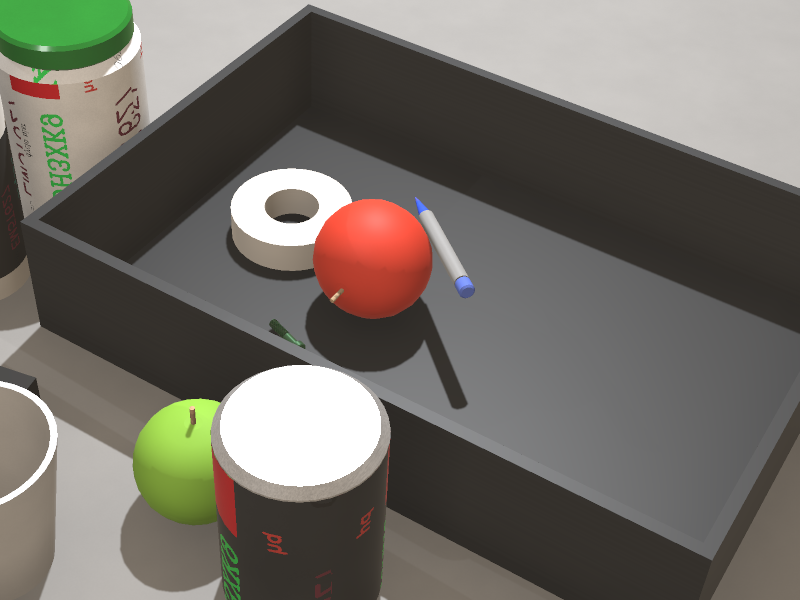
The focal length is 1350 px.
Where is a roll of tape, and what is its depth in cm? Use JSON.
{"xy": [279, 200], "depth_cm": 80.8}
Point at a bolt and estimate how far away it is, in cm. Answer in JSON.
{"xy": [285, 333], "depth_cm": 73.5}
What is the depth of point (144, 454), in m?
0.623
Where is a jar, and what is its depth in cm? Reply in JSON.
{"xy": [68, 88], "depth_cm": 70.9}
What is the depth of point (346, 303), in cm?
72.9
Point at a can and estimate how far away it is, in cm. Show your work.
Position in the image: (301, 486)
Edge pixels: (214, 482), (387, 482)
Apparent span = 387 - 214 = 173 px
Actual span ≈ 7.1 cm
Distance from the camera = focal length · actual span / apparent span = 1350 · 7.1 / 173 = 55.4 cm
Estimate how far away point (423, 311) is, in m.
0.761
